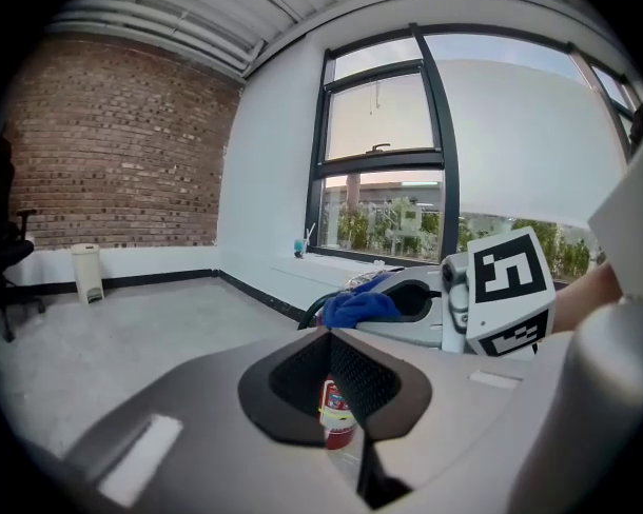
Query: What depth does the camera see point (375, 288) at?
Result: Roughly 7.7 in
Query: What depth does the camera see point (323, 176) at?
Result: Roughly 45.5 in
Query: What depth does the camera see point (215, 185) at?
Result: Roughly 60.0 in
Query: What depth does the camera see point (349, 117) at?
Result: Roughly 39.0 in
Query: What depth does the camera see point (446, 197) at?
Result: Roughly 25.8 in
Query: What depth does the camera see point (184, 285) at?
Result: Roughly 48.5 in
